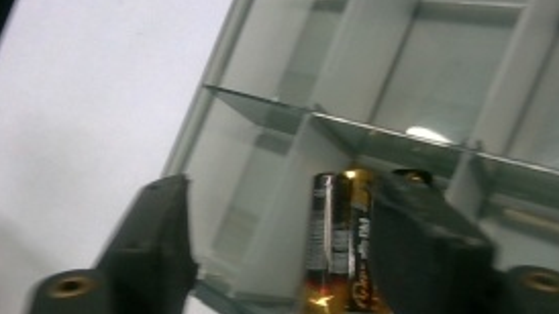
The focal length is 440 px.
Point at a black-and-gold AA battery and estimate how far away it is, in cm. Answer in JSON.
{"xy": [325, 284], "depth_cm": 14.6}
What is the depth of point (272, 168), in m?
0.18
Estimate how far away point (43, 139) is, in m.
0.29
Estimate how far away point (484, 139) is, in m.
0.11
